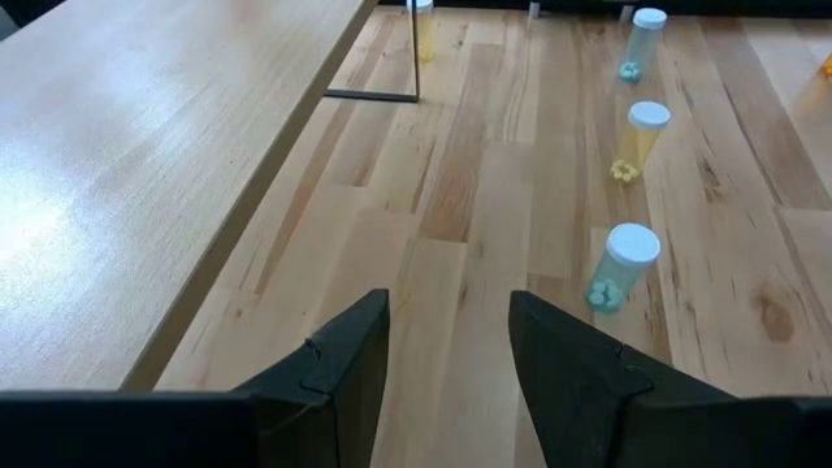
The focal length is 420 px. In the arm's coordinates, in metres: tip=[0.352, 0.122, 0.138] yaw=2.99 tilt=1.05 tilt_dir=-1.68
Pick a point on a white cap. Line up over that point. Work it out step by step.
White cap: at (633, 245)
Going straight down, the gripper lands at: (460, 457)
Offset right in the picture ~ 0.101 m
Offset up in the picture ~ 0.089 m
Picture right, in the arm's axes = (cos(yaw), sin(yaw)) = (cos(2.99), sin(2.99)) = (-0.989, 0.151)
Picture up, in the arm's axes = (-sin(yaw), cos(yaw)) = (-0.151, -0.989)
Move = offset right * picture right + offset up * picture up = 0.101 * (-0.989, 0.151) + 0.089 * (-0.151, -0.989) = (-0.113, -0.073) m
Goal = tip + move = (0.352, 0.122) + (-0.113, -0.073) = (0.239, 0.049) m
Distance to move = sqrt((-0.113)**2 + (-0.073)**2) = 0.135 m
Lined up before moving (within 0.02 m)? 0.135 >= 0.02, so no
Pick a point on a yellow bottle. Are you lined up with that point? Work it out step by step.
Yellow bottle: at (648, 116)
Going straight down, the gripper lands at: (460, 457)
Offset right in the picture ~ 0.145 m
Offset up in the picture ~ 0.199 m
Picture right, in the arm's axes = (cos(yaw), sin(yaw)) = (cos(2.99), sin(2.99)) = (-0.989, 0.151)
Picture up, in the arm's axes = (-sin(yaw), cos(yaw)) = (-0.151, -0.989)
Move = offset right * picture right + offset up * picture up = 0.145 * (-0.989, 0.151) + 0.199 * (-0.151, -0.989) = (-0.173, -0.175) m
Goal = tip + move = (0.352, 0.122) + (-0.173, -0.175) = (0.179, -0.053) m
Distance to move = sqrt((-0.173)**2 + (-0.175)**2) = 0.246 m
Lined up (within 0.02 m)? 0.246 >= 0.02, so no
